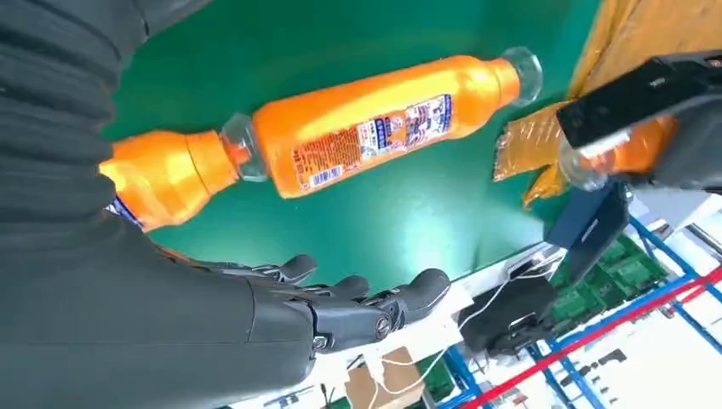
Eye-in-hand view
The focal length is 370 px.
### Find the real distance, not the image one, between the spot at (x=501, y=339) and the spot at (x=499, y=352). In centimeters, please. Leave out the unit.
3.7

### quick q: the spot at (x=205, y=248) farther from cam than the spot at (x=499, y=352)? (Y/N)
N

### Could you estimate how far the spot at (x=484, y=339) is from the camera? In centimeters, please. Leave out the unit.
99.9

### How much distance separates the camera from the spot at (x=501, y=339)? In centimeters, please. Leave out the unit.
99.5

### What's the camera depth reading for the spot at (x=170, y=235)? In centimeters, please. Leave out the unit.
41.0

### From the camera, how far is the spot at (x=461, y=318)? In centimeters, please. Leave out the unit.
103.1

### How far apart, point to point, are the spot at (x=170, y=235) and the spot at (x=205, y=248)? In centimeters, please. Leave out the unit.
4.7

